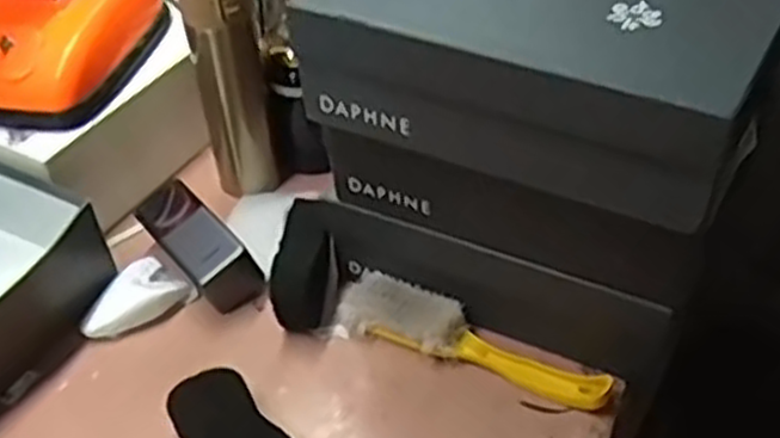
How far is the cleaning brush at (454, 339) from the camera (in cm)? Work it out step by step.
Edge pixels: (339, 298), (616, 386)
Actual size across the line of sight: about 23.8 cm
Size in pixels = sqrt((616 - 339)^2 + (386 - 298)^2) = 291 px
Focal length: about 900 px
Distance = focal length * actual size / size in pixels = 900 * 23.8 / 291 = 73.6 cm
